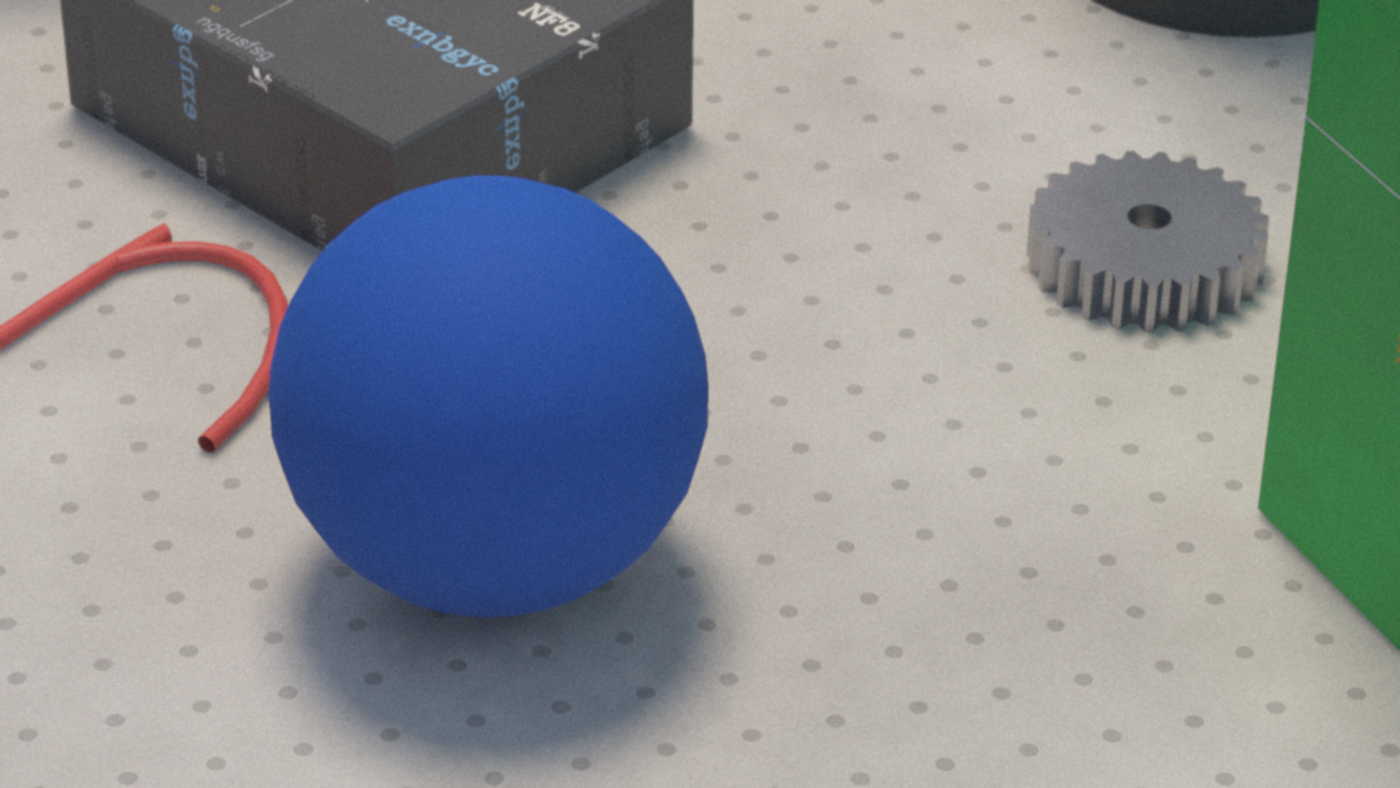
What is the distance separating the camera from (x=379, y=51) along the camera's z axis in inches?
26.99

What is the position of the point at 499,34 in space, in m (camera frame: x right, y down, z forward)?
(-0.035, -0.062, 0.690)

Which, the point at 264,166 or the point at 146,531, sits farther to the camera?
the point at 264,166

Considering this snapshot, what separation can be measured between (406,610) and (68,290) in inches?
3.97

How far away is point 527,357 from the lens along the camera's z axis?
0.572 m

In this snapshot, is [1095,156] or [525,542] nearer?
[525,542]

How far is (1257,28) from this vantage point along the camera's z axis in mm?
750

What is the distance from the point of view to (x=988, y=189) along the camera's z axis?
2.328 ft

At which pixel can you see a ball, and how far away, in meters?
(488, 396), 0.571 meters

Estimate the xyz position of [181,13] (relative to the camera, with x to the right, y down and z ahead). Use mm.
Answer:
(-90, -66, 695)

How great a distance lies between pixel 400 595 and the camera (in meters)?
0.597

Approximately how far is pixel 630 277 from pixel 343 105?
0.343 feet

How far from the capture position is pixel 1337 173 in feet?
1.929

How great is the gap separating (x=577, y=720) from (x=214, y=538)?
0.072 metres

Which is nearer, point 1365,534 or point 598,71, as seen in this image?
point 1365,534

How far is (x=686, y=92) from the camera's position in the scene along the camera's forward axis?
718 mm

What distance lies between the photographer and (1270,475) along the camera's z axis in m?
0.630

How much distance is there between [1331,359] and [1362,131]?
4.1 cm
